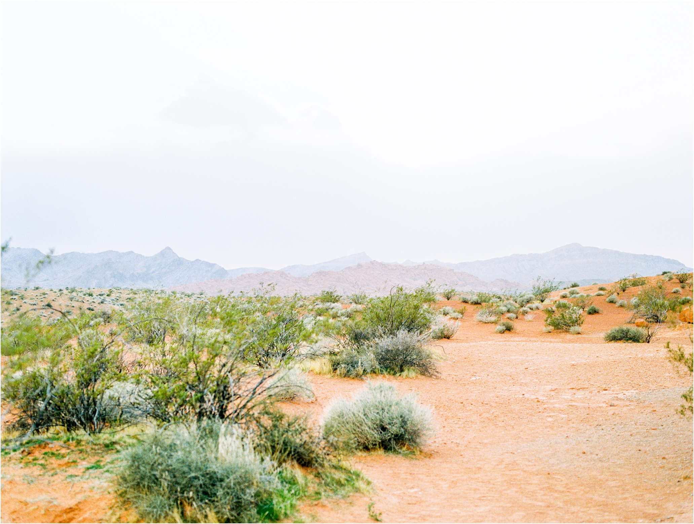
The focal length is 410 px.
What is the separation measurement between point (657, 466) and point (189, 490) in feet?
20.3

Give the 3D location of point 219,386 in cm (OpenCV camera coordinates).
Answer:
(-176, 170, 570)

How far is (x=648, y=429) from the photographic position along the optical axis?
7.32 m

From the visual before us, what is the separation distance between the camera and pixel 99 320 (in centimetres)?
811

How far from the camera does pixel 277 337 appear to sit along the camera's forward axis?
12531 millimetres

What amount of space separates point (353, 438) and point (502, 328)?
63.0ft

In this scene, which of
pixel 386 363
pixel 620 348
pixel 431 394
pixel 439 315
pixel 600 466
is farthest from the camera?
pixel 439 315

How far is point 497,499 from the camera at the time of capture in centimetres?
518

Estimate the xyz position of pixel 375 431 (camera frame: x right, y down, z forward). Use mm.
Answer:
(465, 2783, 6824)

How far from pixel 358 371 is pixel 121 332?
710cm

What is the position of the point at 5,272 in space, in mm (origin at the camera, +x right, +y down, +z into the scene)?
(-6629, 199, 8039)

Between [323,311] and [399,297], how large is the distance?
883 centimetres

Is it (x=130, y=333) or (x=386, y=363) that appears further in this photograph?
(x=386, y=363)

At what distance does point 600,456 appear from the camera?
6422 mm

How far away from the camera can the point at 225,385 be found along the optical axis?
5.77 meters

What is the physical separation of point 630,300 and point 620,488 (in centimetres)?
2843

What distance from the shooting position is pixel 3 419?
638cm

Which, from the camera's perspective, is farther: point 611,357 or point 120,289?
point 120,289

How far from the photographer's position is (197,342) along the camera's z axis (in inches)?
251

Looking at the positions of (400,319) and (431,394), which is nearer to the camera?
(431,394)

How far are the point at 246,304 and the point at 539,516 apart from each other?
1081cm

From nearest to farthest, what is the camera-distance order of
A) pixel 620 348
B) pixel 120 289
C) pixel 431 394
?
1. pixel 431 394
2. pixel 620 348
3. pixel 120 289

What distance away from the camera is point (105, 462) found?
520cm
